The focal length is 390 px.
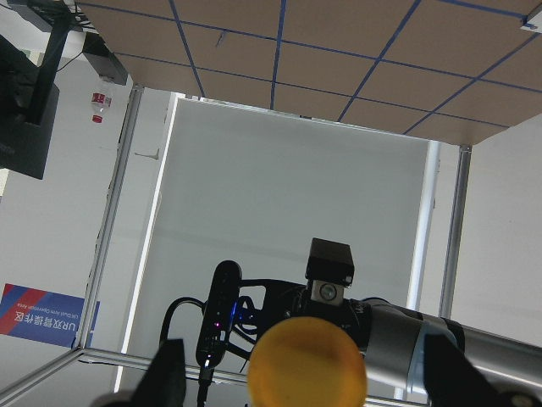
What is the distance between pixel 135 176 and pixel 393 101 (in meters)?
1.718

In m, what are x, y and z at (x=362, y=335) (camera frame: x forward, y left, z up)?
(0.405, -0.090, -0.139)

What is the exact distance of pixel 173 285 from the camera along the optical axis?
2.343 meters

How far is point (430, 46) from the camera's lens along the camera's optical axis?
83.4 cm

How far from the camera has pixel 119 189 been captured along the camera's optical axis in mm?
1290

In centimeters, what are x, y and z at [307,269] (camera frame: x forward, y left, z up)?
(22.4, -1.8, -3.9)

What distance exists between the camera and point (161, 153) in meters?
2.377

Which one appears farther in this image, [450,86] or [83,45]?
[83,45]

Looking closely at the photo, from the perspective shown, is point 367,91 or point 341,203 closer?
point 367,91

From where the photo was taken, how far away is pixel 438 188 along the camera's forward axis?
2384mm

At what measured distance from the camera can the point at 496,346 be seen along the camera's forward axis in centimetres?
51.6

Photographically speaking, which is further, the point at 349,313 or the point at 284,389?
the point at 349,313

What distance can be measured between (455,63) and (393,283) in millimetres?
1713

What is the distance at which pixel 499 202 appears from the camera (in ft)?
7.823

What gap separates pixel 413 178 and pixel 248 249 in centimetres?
109.5

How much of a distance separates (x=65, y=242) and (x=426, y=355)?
253.2cm

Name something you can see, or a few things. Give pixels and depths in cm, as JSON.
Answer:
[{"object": "cap", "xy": [309, 365], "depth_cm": 13.6}]

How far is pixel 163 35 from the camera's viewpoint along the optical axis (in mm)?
980
